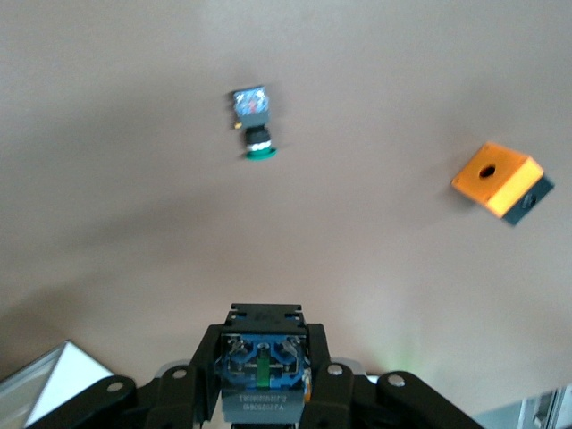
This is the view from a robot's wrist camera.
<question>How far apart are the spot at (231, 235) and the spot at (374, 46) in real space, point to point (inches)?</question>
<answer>11.3 in.</answer>
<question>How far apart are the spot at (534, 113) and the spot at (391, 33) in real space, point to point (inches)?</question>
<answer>9.4 in.</answer>
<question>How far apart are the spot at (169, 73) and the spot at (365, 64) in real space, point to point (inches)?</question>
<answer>8.6 in.</answer>
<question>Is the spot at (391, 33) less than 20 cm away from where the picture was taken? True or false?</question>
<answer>False.</answer>
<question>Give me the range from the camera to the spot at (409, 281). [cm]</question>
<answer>56.0 cm.</answer>
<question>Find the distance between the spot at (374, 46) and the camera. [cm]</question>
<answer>38.8 cm.</answer>
